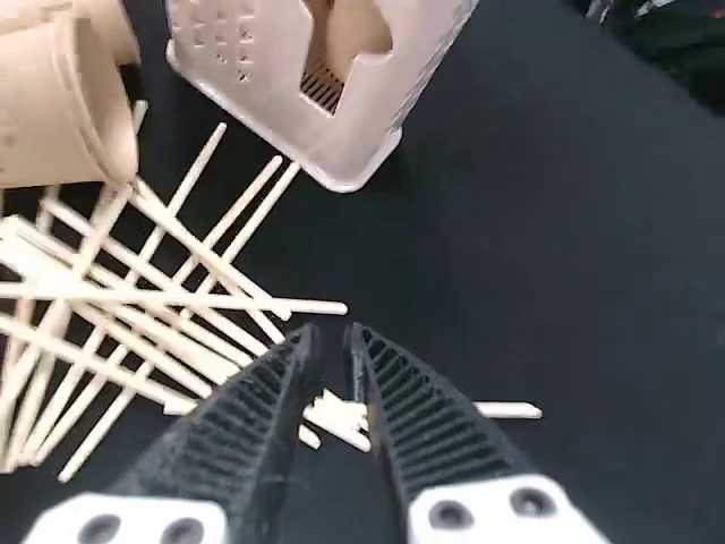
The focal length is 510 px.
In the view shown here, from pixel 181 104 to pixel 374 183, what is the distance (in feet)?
0.40

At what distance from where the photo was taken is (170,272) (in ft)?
0.89

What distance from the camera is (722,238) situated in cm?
37.9

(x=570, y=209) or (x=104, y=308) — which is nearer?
(x=104, y=308)

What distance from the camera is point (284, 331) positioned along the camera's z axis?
27.6 cm

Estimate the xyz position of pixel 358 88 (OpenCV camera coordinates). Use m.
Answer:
(0.001, -0.081, 0.239)

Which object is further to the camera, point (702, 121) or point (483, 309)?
point (702, 121)

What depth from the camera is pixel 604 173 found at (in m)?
0.37

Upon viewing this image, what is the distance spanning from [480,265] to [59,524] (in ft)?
0.92

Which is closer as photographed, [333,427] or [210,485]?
[210,485]

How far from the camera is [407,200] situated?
1.056ft

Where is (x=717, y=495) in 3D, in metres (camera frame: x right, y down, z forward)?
(0.223, 0.142, 0.314)

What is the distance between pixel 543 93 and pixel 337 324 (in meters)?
0.24

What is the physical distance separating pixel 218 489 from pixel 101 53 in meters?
0.24

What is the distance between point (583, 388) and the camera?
0.31 metres

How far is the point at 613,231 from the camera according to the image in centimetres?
35.6

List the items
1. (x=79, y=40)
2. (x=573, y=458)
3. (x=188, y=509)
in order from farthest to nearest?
(x=573, y=458), (x=79, y=40), (x=188, y=509)

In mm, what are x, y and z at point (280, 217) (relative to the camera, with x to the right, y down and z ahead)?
(-44, -27, 297)

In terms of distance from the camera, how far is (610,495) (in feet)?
0.97

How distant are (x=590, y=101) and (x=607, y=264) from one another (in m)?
0.13

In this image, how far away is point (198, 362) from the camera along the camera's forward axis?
0.845 ft

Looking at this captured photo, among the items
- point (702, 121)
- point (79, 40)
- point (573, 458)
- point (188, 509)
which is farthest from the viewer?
point (702, 121)

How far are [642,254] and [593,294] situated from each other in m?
0.06
